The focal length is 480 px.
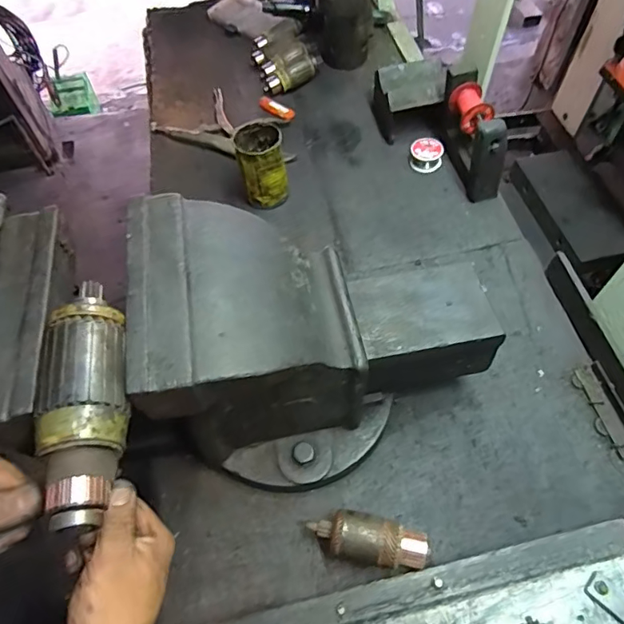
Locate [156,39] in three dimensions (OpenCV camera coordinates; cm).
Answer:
(-34.8, -61.2, 111.7)

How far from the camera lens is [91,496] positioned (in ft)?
0.992

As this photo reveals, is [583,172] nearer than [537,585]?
No

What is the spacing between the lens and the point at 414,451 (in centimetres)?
58.4

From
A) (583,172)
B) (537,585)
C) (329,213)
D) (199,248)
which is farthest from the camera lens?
(583,172)

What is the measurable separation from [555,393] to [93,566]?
0.548m

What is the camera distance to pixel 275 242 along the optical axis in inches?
18.56

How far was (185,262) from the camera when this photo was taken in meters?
0.411

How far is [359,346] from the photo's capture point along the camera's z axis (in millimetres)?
449

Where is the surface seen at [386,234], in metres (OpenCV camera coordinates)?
(0.119, -0.122, 0.763)

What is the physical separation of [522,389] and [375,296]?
0.857ft

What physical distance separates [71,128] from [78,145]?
9.1 cm

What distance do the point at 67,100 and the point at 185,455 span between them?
2.381 m

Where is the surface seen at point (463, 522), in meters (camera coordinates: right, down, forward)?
(0.173, 0.239, 0.538)

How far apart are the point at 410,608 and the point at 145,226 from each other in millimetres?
442

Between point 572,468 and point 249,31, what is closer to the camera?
point 572,468

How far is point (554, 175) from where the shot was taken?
1043 millimetres

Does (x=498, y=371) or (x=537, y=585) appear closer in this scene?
(x=537, y=585)

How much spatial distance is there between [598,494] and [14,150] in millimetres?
2196

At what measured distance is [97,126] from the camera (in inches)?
88.71

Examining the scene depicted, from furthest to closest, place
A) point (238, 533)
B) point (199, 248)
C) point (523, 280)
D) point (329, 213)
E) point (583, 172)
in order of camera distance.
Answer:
point (583, 172)
point (329, 213)
point (523, 280)
point (238, 533)
point (199, 248)

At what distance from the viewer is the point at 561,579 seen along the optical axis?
0.474 m

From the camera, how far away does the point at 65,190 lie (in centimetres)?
201.9
